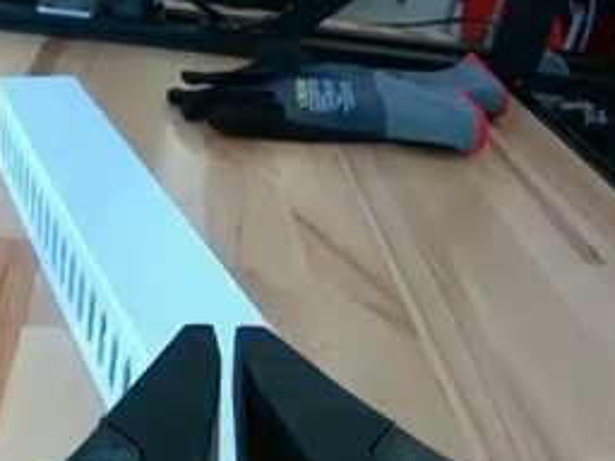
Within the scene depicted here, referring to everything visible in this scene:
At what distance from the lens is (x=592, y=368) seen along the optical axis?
39.5cm

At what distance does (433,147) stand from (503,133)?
82mm

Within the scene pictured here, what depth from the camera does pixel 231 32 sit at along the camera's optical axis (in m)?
0.706

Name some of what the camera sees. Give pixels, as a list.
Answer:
- white slotted strip (97, 217)

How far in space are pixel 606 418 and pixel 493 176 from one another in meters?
0.232

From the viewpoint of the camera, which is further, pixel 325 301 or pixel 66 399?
pixel 325 301

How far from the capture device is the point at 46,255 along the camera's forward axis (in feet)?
1.155

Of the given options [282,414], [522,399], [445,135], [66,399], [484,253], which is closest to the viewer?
[282,414]

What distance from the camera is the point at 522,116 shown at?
0.685 metres

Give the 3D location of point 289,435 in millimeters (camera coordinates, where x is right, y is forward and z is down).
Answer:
(-2, 75, 19)

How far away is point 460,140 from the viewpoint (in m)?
0.597

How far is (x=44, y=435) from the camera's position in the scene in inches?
10.92

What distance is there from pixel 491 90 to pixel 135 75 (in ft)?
0.990

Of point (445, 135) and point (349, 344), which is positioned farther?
point (445, 135)

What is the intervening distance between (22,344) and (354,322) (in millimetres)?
155

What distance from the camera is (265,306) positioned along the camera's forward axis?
0.377 meters

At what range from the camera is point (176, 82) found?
23.64 inches

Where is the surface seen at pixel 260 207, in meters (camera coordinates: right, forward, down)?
(-0.029, 0.457, -0.013)
